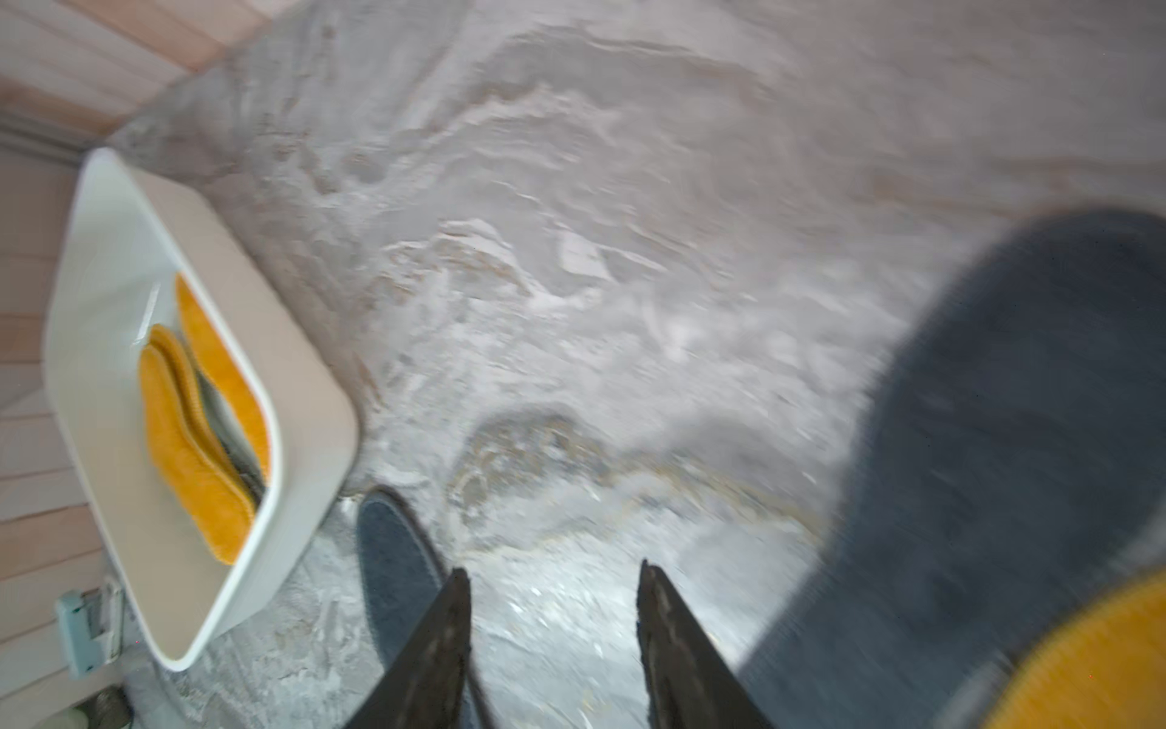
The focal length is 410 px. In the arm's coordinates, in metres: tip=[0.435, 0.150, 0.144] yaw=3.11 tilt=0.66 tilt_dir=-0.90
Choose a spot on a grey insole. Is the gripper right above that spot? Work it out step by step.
Grey insole: pixel (1010, 441)
Spot straight below the gripper: (674, 470)
Offset right in the picture ≈ 0.123 m
Offset up in the picture ≈ 0.025 m
Picture right, in the arm's axes = (cos(yaw), sin(yaw)) = (cos(3.11), sin(3.11)) = (-1.000, 0.032)
Picture up, in the arm's axes = (-sin(yaw), cos(yaw)) = (-0.032, -1.000)
Move = offset right × picture right + offset up × picture up = 0.123 × (-1.000, 0.032) + 0.025 × (-0.032, -1.000) = (-0.124, -0.021) m
Goal = tip + move = (0.435, 0.150) + (-0.124, -0.021) = (0.311, 0.129) m
Length of the move = √((-0.124)² + (-0.021)²) = 0.126 m
Lined up (within 0.02 m)? 0.126 ≥ 0.02, so no
